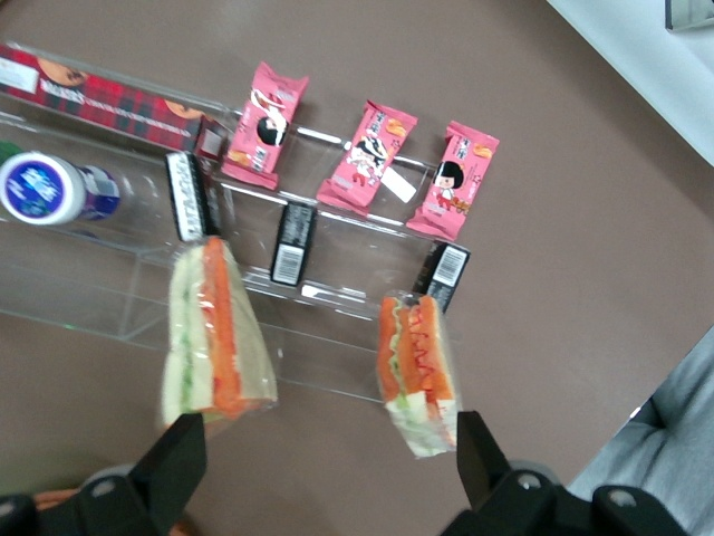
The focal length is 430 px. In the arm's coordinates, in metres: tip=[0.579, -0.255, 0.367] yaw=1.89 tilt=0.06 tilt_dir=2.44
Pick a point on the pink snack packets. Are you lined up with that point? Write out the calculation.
Pink snack packets: at (364, 158)
Where the gripper would land: (338, 284)
Error right in the picture ≈ 0.030 m
Error up in the picture ≈ 0.139 m
Picture right, in the arm's axes = (cos(yaw), sin(yaw)) = (cos(1.89), sin(1.89)) = (-0.314, 0.949)
Picture up, in the arm's axes = (-sin(yaw), cos(yaw)) = (-0.949, -0.314)
Move = error right × picture right + error up × picture up = 0.030 × (-0.314, 0.949) + 0.139 × (-0.949, -0.314) = (-0.141, -0.015) m
New position = tip + move = (0.579, -0.255) + (-0.141, -0.015) = (0.438, -0.270) m
Length of the move = √((-0.141)² + (-0.015)²) = 0.142 m
Lined up (within 0.02 m)? 0.142 ≥ 0.02, so no
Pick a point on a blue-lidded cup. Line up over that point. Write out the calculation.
Blue-lidded cup: at (46, 188)
Where the gripper would land: (338, 284)
Error right in the picture ≈ -0.222 m
Error up in the picture ≈ 0.104 m
Picture right, in the arm's axes = (cos(yaw), sin(yaw)) = (cos(1.89), sin(1.89)) = (-0.314, 0.949)
Picture up, in the arm's axes = (-sin(yaw), cos(yaw)) = (-0.949, -0.314)
Move = error right × picture right + error up × picture up = -0.222 × (-0.314, 0.949) + 0.104 × (-0.949, -0.314) = (-0.029, -0.243) m
New position = tip + move = (0.579, -0.255) + (-0.029, -0.243) = (0.550, -0.498) m
Length of the move = √((-0.029)² + (-0.243)²) = 0.245 m
Lined up already (within 0.02 m)? 0.245 ≥ 0.02, so no
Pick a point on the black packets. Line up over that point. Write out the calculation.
Black packets: at (292, 242)
Where the gripper would land: (338, 284)
Error right in the picture ≈ -0.037 m
Error up in the picture ≈ 0.056 m
Picture right, in the arm's axes = (cos(yaw), sin(yaw)) = (cos(1.89), sin(1.89)) = (-0.314, 0.949)
Picture up, in the arm's axes = (-sin(yaw), cos(yaw)) = (-0.949, -0.314)
Move = error right × picture right + error up × picture up = -0.037 × (-0.314, 0.949) + 0.056 × (-0.949, -0.314) = (-0.042, -0.053) m
New position = tip + move = (0.579, -0.255) + (-0.042, -0.053) = (0.537, -0.308) m
Length of the move = √((-0.042)² + (-0.053)²) = 0.068 m
Lined up already (within 0.02 m)? 0.068 ≥ 0.02, so no
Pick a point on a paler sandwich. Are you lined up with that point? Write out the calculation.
Paler sandwich: at (212, 335)
Where the gripper would land: (338, 284)
Error right in the picture ≈ -0.088 m
Error up in the picture ≈ -0.005 m
Picture right, in the arm's axes = (cos(yaw), sin(yaw)) = (cos(1.89), sin(1.89)) = (-0.314, 0.949)
Picture up, in the arm's axes = (-sin(yaw), cos(yaw)) = (-0.949, -0.314)
Move = error right × picture right + error up × picture up = -0.088 × (-0.314, 0.949) + (-0.005) × (-0.949, -0.314) = (0.032, -0.082) m
New position = tip + move = (0.579, -0.255) + (0.032, -0.082) = (0.611, -0.337) m
Length of the move = √(0.032² + (-0.082)²) = 0.088 m
Lined up (within 0.02 m)? 0.088 ≥ 0.02, so no
